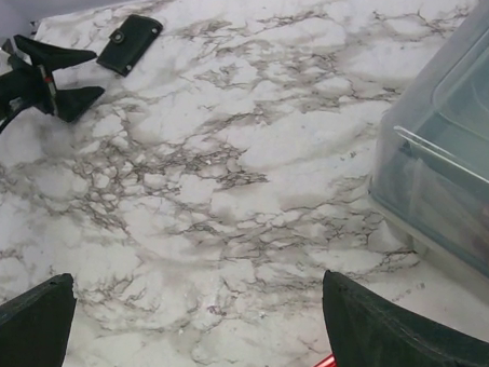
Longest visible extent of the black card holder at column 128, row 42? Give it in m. 0.107 metres
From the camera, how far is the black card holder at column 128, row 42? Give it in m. 0.695 metres
